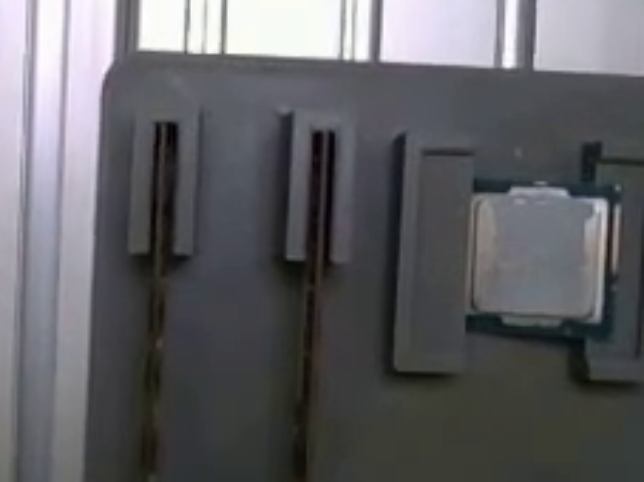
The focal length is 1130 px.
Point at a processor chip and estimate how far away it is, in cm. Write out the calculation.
Location: (540, 250)
Edge pixels: (538, 332), (542, 184)
Apparent size = sqrt((542 - 538)^2 + (332 - 184)^2) = 148 px
True size: about 3.5 cm
Distance = focal length * true size / apparent size = 1130 * 3.5 / 148 = 26.7 cm
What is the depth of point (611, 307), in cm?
26.7
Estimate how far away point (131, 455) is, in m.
0.28
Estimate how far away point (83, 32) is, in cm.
28.1
